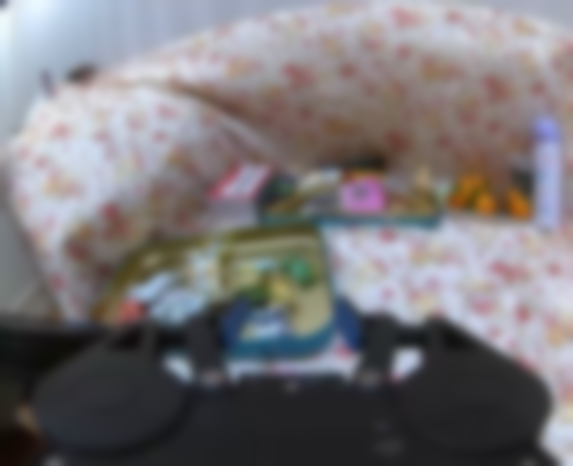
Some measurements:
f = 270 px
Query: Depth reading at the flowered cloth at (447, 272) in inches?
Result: ~11.8 in
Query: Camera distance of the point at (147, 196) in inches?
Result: ~15.1 in
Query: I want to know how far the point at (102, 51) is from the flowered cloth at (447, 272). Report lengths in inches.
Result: ~42.8 in
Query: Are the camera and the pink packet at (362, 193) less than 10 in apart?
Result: nope
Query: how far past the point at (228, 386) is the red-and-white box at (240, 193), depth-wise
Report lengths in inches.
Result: ~15.8 in
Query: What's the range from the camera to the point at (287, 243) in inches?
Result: ~16.0 in
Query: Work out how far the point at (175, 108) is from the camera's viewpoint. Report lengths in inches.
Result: ~18.5 in
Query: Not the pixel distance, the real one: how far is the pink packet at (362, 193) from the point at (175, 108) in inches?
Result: ~16.1 in
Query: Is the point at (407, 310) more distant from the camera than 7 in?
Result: yep
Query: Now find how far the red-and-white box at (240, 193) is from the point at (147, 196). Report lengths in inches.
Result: ~6.3 in
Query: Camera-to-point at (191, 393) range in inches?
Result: ~1.9 in
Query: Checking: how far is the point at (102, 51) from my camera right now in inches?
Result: ~21.6 in
